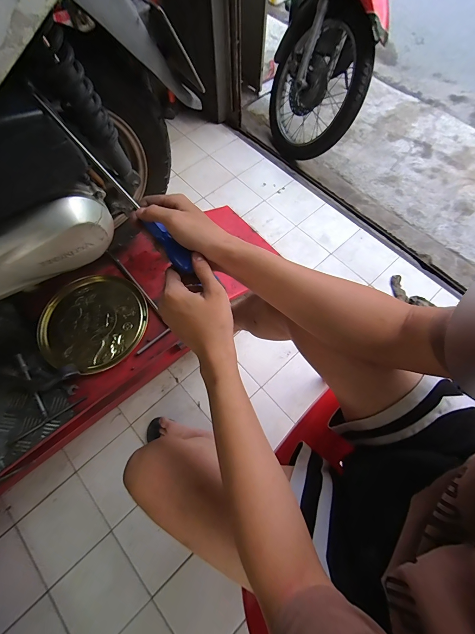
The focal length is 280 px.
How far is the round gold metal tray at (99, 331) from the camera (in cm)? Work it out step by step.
Opposite edges: (37, 324), (148, 323)
Physical size ≈ 27.7 cm
Size in pixels = √((148 - 37)² + (324 - 323)²) = 111 px
Depth = focal length · physical size / size in pixels = 280 · 27.7 / 111 = 69.9 cm
